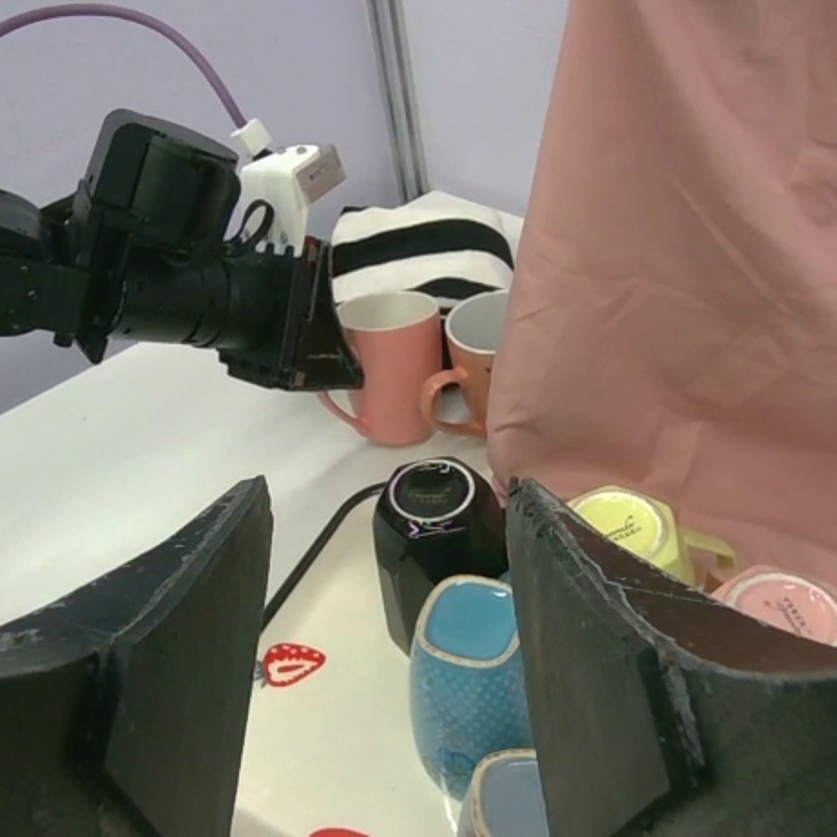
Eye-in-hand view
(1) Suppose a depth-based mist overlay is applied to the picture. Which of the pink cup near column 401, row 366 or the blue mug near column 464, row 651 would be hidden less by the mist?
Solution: the blue mug
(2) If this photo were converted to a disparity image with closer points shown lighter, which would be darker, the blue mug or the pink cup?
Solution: the pink cup
